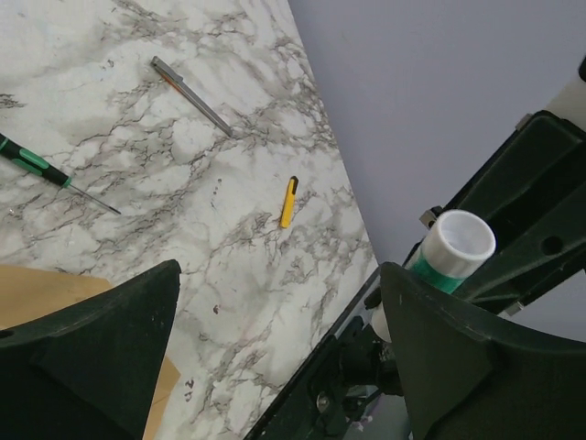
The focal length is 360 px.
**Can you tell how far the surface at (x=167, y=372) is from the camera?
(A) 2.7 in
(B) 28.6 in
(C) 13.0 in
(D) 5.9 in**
(C) 13.0 in

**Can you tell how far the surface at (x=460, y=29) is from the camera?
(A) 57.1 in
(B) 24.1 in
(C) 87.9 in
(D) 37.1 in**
(B) 24.1 in

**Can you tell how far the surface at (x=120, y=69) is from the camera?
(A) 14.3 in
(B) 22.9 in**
(A) 14.3 in

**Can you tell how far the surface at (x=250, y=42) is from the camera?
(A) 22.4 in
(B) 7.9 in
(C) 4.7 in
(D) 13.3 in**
(A) 22.4 in

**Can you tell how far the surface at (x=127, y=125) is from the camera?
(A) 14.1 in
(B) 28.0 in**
(A) 14.1 in

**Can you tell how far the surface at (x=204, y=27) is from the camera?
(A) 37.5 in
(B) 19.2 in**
(B) 19.2 in

